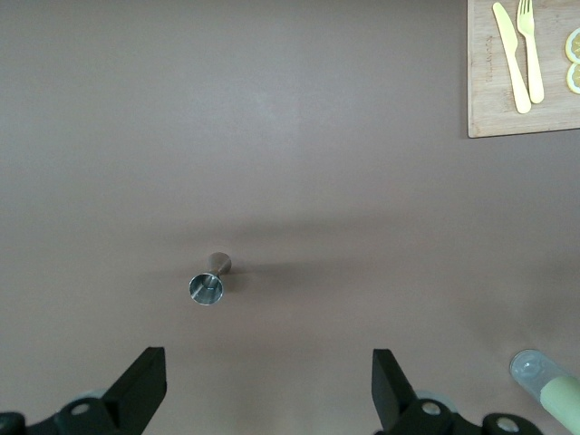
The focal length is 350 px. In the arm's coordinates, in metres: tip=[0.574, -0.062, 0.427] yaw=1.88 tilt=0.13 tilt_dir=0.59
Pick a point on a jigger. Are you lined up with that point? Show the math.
Jigger: at (209, 283)
Going straight down, the gripper lands at: (276, 202)
Gap right in the picture ~ -0.101 m
Gap up in the picture ~ -0.100 m
Picture right, in the arm's axes = (cos(yaw), sin(yaw)) = (cos(1.88), sin(1.88)) = (-0.304, 0.953)
Picture up, in the arm's axes = (-sin(yaw), cos(yaw)) = (-0.953, -0.304)
Move = gap right * picture right + gap up * picture up = -0.101 * (-0.304, 0.953) + (-0.100) * (-0.953, -0.304) = (0.126, -0.066) m
Goal = tip + move = (0.574, -0.062) + (0.126, -0.066) = (0.700, -0.128) m
Length of the move = sqrt(0.126**2 + (-0.066)**2) = 0.142 m
Lined up (within 0.02 m)? 0.142 >= 0.02, so no
